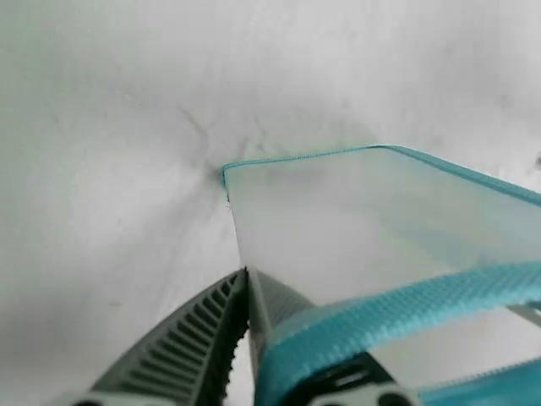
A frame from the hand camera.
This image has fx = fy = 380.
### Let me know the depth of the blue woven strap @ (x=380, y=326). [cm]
Looks like 7.4 cm.

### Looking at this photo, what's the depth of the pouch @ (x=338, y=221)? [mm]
I'd say 197 mm.

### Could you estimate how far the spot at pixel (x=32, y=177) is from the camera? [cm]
27.1 cm or so.

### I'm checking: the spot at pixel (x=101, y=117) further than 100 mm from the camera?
Yep.

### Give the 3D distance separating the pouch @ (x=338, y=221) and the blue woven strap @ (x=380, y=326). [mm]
125 mm or so.

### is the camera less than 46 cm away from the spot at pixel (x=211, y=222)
Yep.

